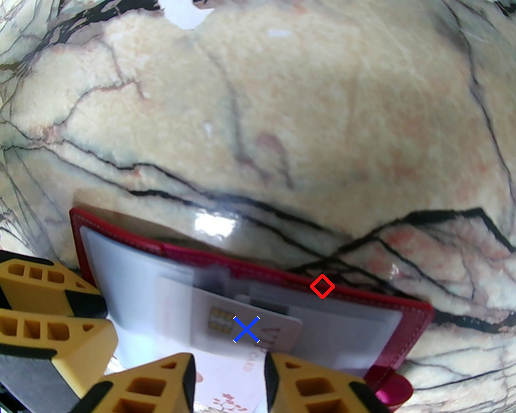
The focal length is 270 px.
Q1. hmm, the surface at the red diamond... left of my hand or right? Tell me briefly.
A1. Right, that's it.

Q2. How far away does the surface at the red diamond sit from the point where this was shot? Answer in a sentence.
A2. The depth is 78 millimetres.

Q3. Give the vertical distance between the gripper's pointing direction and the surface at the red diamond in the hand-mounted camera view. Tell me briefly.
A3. A correction of 27 millimetres up.

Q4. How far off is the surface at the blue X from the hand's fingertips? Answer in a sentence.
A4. The surface at the blue X is 7 millimetres away.

